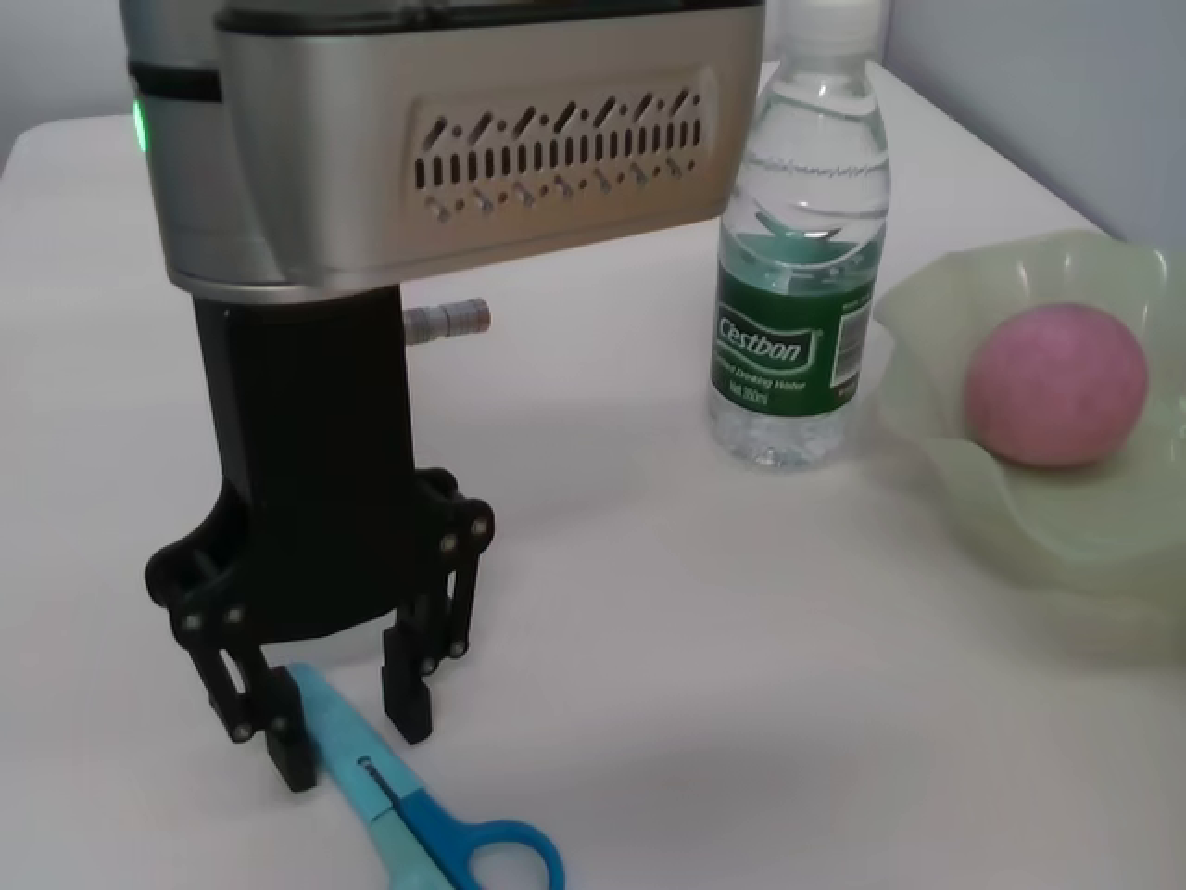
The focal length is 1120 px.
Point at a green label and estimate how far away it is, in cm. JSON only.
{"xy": [788, 353], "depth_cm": 41.6}
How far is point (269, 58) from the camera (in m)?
0.204
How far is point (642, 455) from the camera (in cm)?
46.3
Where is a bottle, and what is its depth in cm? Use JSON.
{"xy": [808, 208], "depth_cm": 38.8}
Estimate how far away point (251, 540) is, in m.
0.272
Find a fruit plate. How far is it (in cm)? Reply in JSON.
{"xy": [1101, 529], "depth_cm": 42.9}
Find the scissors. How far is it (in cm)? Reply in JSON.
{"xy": [427, 848], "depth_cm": 31.3}
